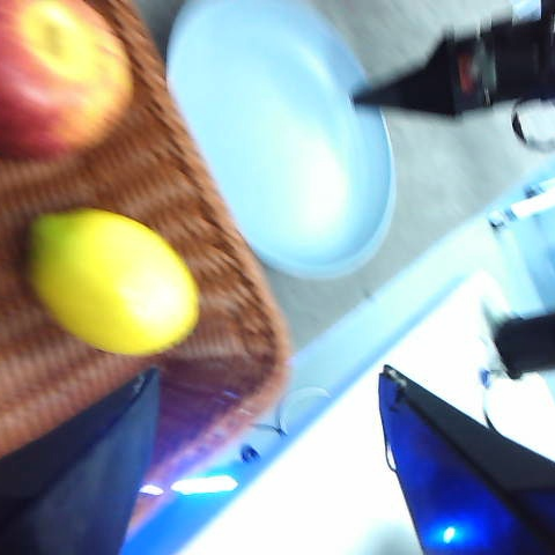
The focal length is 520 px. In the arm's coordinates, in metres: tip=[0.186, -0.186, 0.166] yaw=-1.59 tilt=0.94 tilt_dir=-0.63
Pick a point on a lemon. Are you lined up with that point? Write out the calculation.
Lemon: pixel (108, 276)
Going straight down, the gripper lands at: (269, 384)
Gap right in the image ≈ -0.009 m
Gap up in the image ≈ 0.058 m
Image right, in the arm's axes = (cos(yaw), sin(yaw)) = (cos(-1.59), sin(-1.59)) = (-0.019, -1.000)
Image up, in the arm's axes = (-sin(yaw), cos(yaw)) = (1.000, -0.019)
Move = gap right × image right + gap up × image up = -0.009 × (-0.019, -1.000) + 0.058 × (1.000, -0.019) = (0.058, 0.008) m
Target = tip + move = (0.186, -0.186) + (0.058, 0.008) = (0.244, -0.178) m
Length of the move = √(0.058² + 0.008²) = 0.059 m
Lined up (within 0.02 m)? 0.059 ≥ 0.02, so no
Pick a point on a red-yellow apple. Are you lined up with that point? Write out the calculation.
Red-yellow apple: pixel (34, 80)
Going straight down, the gripper lands at: (269, 384)
Gap right in the image ≈ -0.053 m
Gap up in the image ≈ 0.123 m
Image right, in the arm's axes = (cos(yaw), sin(yaw)) = (cos(-1.59), sin(-1.59)) = (-0.019, -1.000)
Image up, in the arm's axes = (-sin(yaw), cos(yaw)) = (1.000, -0.019)
Move = gap right × image right + gap up × image up = -0.053 × (-0.019, -1.000) + 0.123 × (1.000, -0.019) = (0.124, 0.051) m
Target = tip + move = (0.186, -0.186) + (0.124, 0.051) = (0.310, -0.135) m
Length of the move = √(0.124² + 0.051²) = 0.134 m
Lined up (within 0.02 m)? 0.134 ≥ 0.02, so no
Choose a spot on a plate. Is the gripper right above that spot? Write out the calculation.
Plate: pixel (265, 78)
Going straight down, the gripper lands at: (269, 384)
Gap right in the image ≈ 0.115 m
Gap up in the image ≈ 0.268 m
Image right, in the arm's axes = (cos(yaw), sin(yaw)) = (cos(-1.59), sin(-1.59)) = (-0.019, -1.000)
Image up, in the arm's axes = (-sin(yaw), cos(yaw)) = (1.000, -0.019)
Move = gap right × image right + gap up × image up = 0.115 × (-0.019, -1.000) + 0.268 × (1.000, -0.019) = (0.266, -0.120) m
Target = tip + move = (0.186, -0.186) + (0.266, -0.120) = (0.452, -0.306) m
Length of the move = √(0.266² + (-0.120)²) = 0.292 m
Lined up (within 0.02 m)? 0.292 ≥ 0.02, so no
